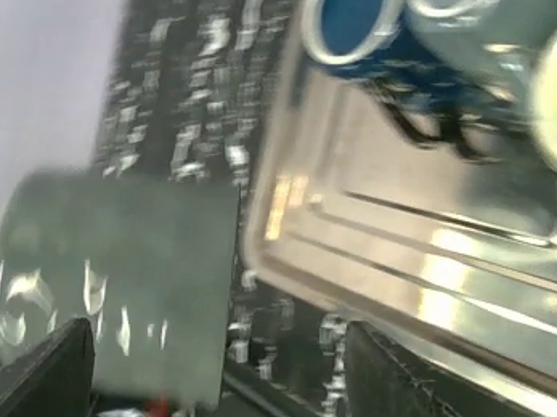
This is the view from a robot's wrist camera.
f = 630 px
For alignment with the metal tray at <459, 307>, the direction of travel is right.
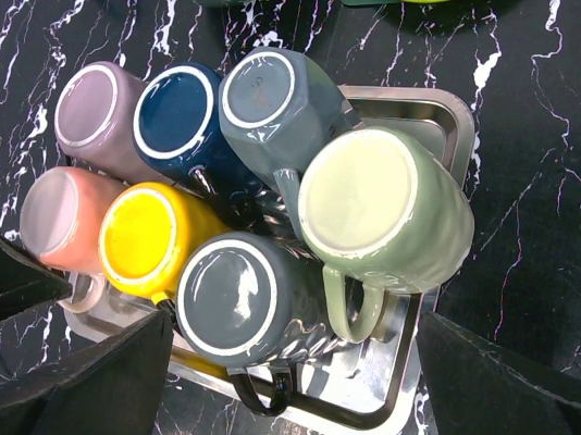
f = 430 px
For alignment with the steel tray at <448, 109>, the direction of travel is right.
